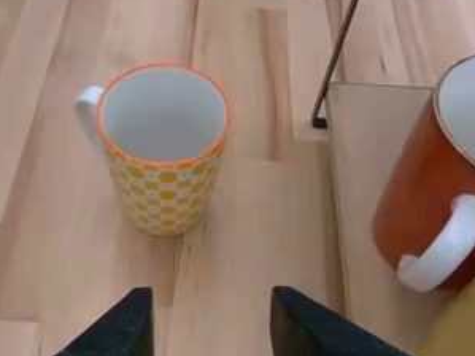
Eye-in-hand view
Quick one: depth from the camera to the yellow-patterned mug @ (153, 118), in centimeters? 36.5 centimetres
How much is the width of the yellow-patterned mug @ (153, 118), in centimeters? 8.3 centimetres
